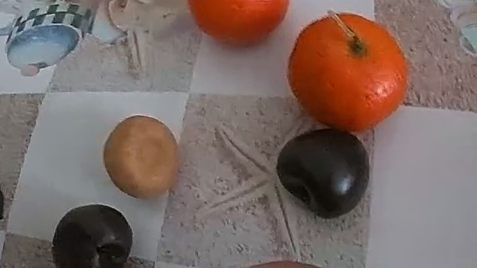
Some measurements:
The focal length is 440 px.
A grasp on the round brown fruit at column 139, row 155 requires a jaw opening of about 0.9 inches.
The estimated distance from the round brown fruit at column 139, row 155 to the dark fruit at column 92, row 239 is 1.1 inches.
